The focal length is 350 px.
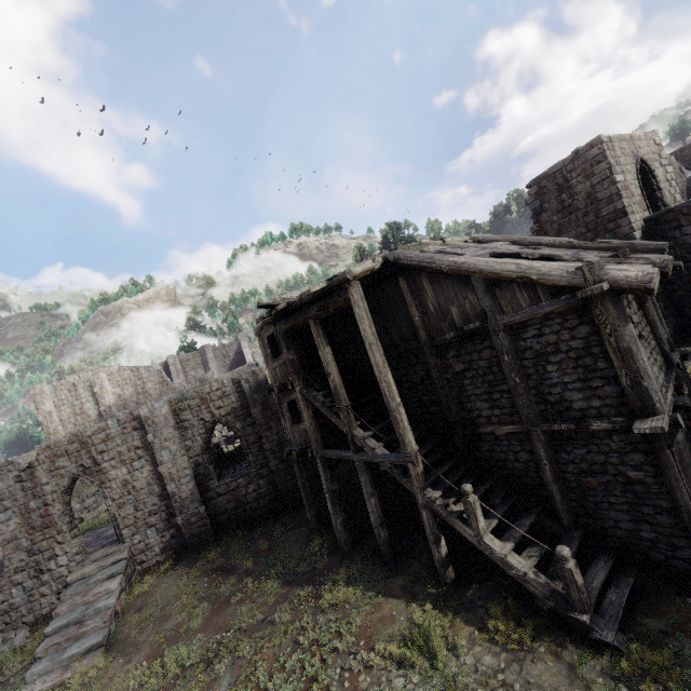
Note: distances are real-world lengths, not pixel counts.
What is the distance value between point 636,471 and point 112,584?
19213 mm

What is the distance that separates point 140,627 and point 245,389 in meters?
10.2

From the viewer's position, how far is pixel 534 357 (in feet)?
28.5

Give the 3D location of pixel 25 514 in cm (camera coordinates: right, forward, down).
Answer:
(-1472, 1588, 777)

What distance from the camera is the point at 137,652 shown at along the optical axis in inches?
480

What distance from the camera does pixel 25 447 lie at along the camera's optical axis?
2470 inches

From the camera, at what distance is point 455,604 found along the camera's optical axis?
29.2ft

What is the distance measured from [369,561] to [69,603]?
12.9m

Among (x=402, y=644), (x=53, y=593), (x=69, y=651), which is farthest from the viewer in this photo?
(x=53, y=593)

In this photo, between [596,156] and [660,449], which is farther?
[596,156]

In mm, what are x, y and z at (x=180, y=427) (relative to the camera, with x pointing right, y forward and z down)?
(-8466, 17766, 4192)

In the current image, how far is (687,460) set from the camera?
22.7 ft

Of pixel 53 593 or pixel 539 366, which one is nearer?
pixel 539 366

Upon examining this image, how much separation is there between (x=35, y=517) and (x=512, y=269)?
2219cm

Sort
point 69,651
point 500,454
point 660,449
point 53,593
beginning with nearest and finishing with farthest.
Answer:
1. point 660,449
2. point 500,454
3. point 69,651
4. point 53,593

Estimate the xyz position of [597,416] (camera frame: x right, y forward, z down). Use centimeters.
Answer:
(579, 793, 162)

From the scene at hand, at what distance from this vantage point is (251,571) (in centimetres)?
1440

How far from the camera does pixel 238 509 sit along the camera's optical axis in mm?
18062

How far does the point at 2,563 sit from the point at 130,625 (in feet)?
29.5

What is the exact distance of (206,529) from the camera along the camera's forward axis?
17312 millimetres

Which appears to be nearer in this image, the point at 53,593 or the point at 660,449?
the point at 660,449

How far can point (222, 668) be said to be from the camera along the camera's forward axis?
948 cm

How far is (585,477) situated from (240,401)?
15.3m
